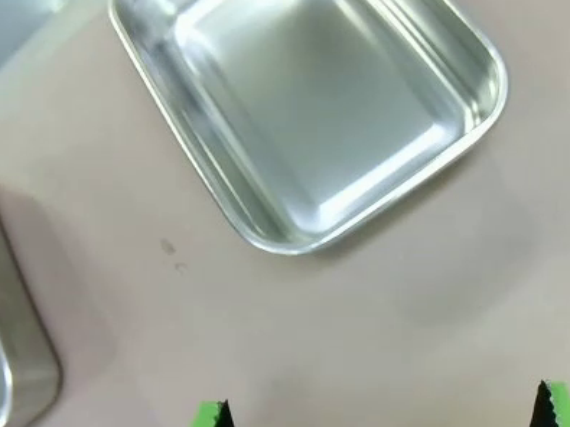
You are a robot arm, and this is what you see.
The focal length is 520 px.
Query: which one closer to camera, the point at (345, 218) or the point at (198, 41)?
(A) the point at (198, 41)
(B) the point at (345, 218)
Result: (B)
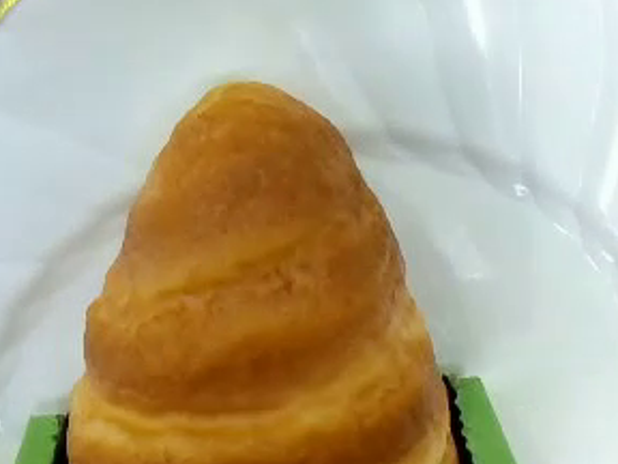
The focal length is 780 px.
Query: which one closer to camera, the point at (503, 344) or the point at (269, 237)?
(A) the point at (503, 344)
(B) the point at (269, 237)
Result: (B)
